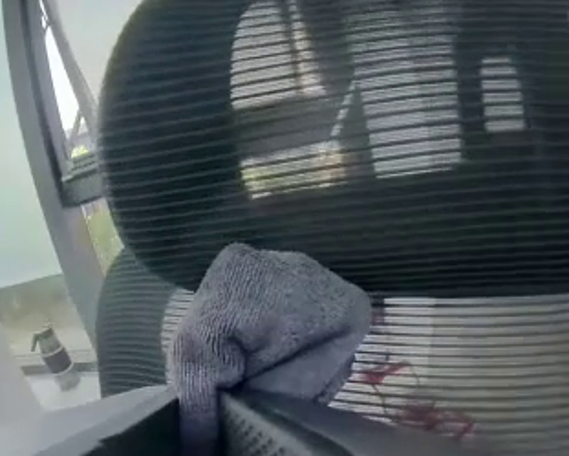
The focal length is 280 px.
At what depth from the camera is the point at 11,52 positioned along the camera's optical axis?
1.792ft

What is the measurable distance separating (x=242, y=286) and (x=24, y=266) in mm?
1168

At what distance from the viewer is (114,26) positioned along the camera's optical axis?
765 millimetres

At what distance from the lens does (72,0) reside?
682 mm

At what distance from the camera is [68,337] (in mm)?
855

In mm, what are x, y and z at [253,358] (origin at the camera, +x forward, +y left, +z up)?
(97, 10, -48)

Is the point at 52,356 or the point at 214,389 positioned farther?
the point at 52,356

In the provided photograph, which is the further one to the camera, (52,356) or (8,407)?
(52,356)

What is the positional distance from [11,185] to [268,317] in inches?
44.59

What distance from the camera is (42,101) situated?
62.8 cm

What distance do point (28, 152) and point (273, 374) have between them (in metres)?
0.991

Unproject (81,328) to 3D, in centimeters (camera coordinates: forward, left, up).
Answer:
(85.8, 78.2, -40.3)

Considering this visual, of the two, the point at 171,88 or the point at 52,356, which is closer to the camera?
the point at 171,88

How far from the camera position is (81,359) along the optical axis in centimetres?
83.5

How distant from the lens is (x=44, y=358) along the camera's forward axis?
2.200 ft

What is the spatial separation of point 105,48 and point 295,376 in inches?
46.11

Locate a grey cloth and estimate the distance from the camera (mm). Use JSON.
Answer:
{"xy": [264, 310], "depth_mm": 98}

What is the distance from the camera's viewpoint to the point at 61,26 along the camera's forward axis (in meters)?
0.697
